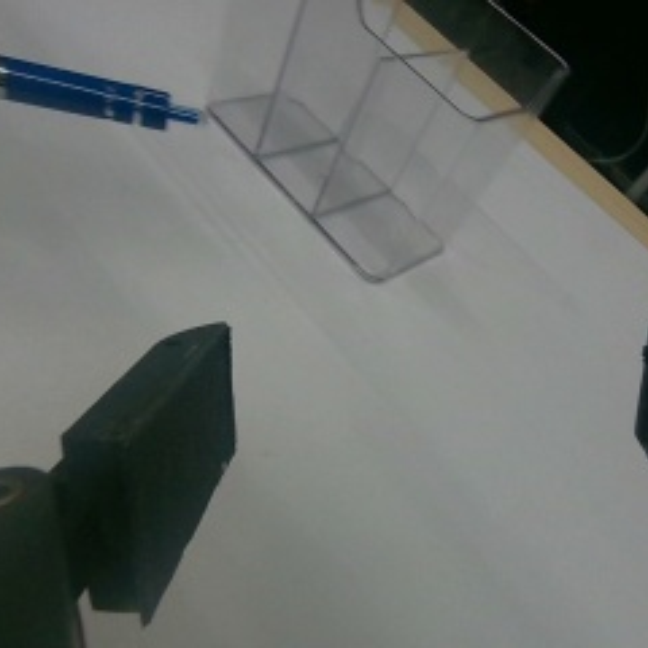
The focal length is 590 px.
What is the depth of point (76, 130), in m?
0.238
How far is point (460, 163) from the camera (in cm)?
22.1
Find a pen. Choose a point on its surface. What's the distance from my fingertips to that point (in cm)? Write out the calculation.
Where the fingertips would meet: at (428, 357), depth: about 11.2 cm
Pen: at (14, 74), depth: about 15.9 cm
Ahead = object depth - fingertip depth = 15.9 - 11.2 = 4.7 cm
Right of the fingertips: about -10.9 cm
Down from the fingertips: about -7.5 cm
Straight-line distance = sqrt(ahead^2 + right^2 + down^2) = sqrt(4.7^2 + (-10.9)^2 + (-7.5)^2) = 14.0 cm
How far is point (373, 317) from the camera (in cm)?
24.3
